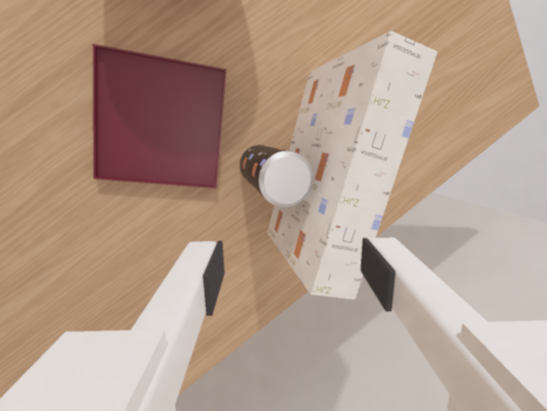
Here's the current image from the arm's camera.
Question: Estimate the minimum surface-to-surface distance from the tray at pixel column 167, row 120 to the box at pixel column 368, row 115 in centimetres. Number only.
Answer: 8.5

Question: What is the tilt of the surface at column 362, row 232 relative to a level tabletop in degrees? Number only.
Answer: 0

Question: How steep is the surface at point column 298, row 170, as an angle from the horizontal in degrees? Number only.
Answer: 0

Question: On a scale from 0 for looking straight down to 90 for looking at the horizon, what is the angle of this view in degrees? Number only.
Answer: 20

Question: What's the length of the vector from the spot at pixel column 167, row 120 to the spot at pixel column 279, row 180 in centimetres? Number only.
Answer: 17.6

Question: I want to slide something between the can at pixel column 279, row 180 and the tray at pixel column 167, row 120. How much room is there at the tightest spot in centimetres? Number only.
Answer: 2.8

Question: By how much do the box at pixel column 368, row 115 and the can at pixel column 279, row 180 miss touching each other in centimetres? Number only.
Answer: 1.0

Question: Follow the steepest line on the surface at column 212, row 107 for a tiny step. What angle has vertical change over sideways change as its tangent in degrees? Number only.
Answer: 0

